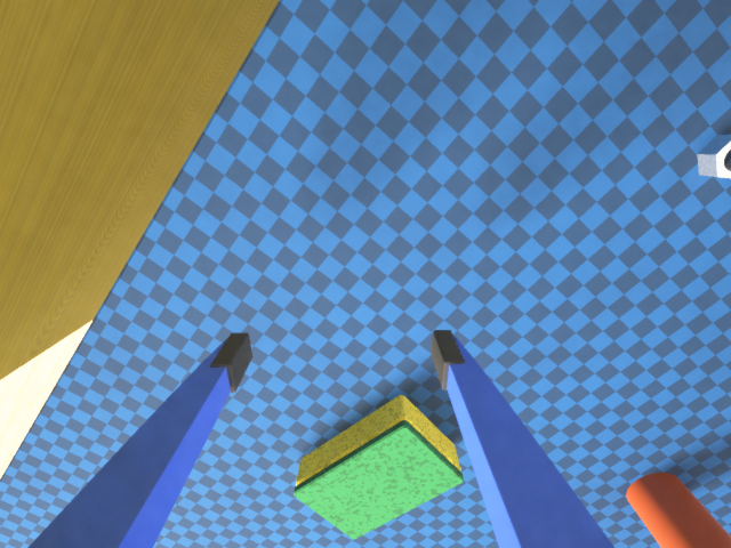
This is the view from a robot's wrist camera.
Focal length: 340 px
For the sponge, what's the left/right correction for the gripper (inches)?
right 0.8in
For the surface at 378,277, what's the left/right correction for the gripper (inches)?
right 0.7in
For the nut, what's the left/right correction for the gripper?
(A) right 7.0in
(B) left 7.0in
(A) right 7.0in
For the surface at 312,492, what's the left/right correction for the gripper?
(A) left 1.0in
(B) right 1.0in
(A) left 1.0in
